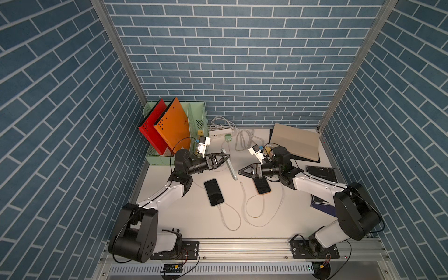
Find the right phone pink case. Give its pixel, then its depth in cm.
(261, 183), 94.3 cm
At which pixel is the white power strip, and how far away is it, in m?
(221, 134), 1.159 m
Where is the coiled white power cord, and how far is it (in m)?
(243, 139), 1.178 m
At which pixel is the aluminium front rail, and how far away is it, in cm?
(350, 249), 68.8 cm
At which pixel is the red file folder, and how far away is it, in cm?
(147, 126), 84.4 cm
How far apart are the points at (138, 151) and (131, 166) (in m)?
0.111
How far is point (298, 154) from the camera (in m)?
1.087
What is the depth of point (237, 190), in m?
0.930
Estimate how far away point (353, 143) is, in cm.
94.6
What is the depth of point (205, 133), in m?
1.131
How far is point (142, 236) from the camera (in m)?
0.420
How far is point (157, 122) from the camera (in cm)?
82.1
